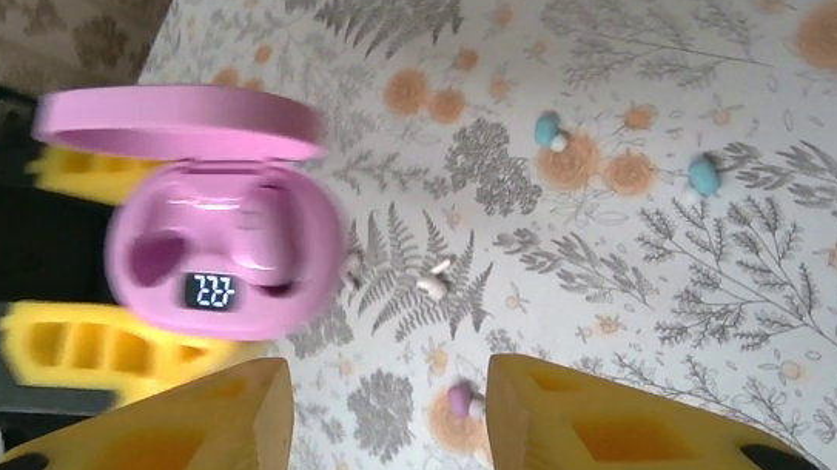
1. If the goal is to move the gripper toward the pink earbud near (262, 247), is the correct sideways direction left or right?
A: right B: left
B: left
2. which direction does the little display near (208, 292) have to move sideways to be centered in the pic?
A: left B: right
B: right
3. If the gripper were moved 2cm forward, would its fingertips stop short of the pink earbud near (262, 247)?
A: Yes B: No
A: Yes
